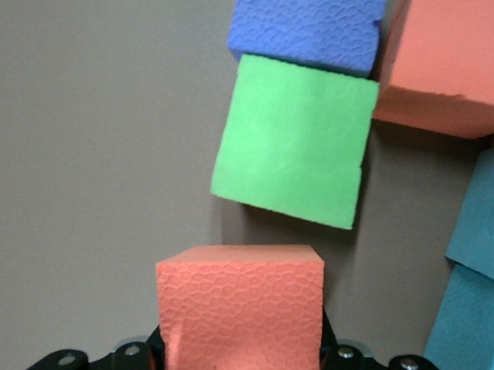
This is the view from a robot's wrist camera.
<question>To put the orange block located at (241,305) at the small purple-blue matte foam cube located at (324,29), which way in the frame must it move? Answer with up or down.</question>
<answer>up</answer>
<question>one word, left or right: which side of the small purple-blue matte foam cube located at (324,29) is the orange block located at (241,305) on in the picture?</question>
<answer>left</answer>
<question>Would the green block located at (293,146) be too wide to fit between fingers spread 3 centimeters apart? Answer yes or no.</question>
<answer>yes</answer>
